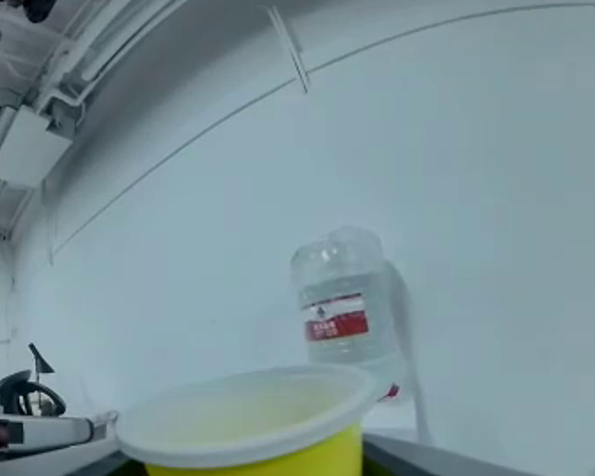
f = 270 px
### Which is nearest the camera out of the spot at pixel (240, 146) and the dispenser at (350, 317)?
The dispenser at (350, 317) is nearer.

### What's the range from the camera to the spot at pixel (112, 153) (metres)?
The depth is 1.547 m.

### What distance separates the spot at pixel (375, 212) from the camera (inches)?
Roughly 34.8 in.

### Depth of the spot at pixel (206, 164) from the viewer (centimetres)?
Looks like 119.8 cm.

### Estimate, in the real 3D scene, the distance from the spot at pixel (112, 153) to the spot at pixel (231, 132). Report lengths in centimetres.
The distance is about 99.7 cm.

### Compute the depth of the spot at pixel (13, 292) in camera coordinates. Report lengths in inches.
Roughly 85.2 in.

